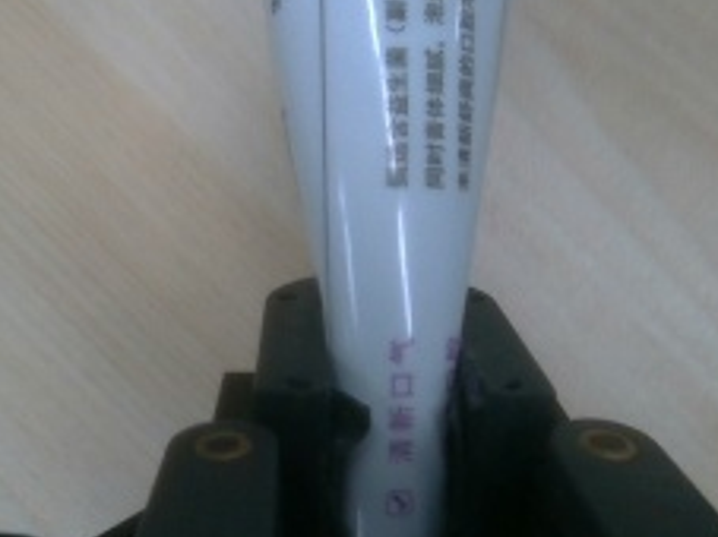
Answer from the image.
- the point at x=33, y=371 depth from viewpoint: 135 millimeters
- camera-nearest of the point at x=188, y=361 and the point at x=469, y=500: the point at x=469, y=500
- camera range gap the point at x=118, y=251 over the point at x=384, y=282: 57 millimeters
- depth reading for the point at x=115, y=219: 137 millimeters
